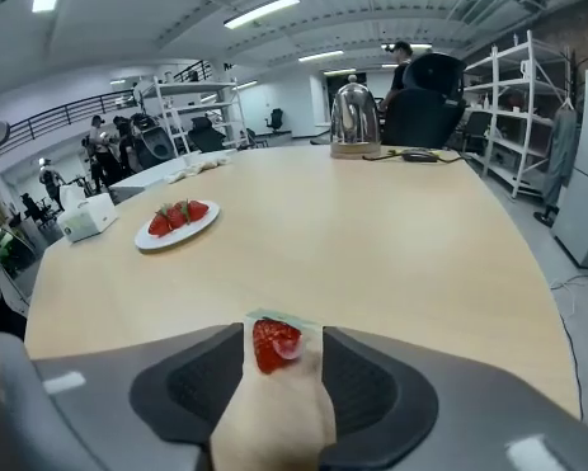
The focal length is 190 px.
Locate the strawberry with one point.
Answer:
(274, 344)

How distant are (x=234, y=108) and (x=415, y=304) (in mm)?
5292

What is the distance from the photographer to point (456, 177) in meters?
0.338

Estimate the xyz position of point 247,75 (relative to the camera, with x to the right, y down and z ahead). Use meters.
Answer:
(-1.440, -5.045, 4.887)

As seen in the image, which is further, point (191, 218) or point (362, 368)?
point (191, 218)

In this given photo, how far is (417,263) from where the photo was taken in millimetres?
165

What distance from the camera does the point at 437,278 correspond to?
0.478 ft

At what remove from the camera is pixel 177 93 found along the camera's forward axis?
2626 mm

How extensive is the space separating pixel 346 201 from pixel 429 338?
22.4 centimetres

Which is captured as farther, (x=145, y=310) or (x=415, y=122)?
(x=415, y=122)

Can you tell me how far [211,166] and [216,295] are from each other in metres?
0.662

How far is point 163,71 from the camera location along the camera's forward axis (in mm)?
3938

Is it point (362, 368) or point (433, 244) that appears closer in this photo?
point (362, 368)

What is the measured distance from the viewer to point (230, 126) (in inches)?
152.24

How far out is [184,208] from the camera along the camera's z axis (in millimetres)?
284

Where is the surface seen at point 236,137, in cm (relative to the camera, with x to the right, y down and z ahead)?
(-131.3, -227.1, 404.8)

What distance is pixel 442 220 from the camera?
0.218m

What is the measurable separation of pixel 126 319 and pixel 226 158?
71.6 centimetres
